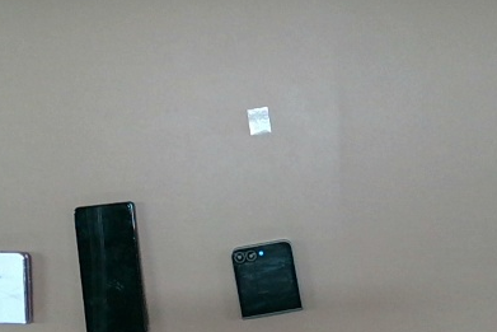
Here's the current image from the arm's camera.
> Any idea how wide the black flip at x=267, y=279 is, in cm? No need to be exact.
Approx. 7 cm.
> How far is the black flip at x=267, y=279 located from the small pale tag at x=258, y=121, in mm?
Approx. 183 mm.
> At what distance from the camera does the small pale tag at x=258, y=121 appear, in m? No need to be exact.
Approx. 0.57 m.
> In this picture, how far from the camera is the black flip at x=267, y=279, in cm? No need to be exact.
Approx. 58 cm.
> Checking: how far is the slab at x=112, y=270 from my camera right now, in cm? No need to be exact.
Approx. 58 cm.
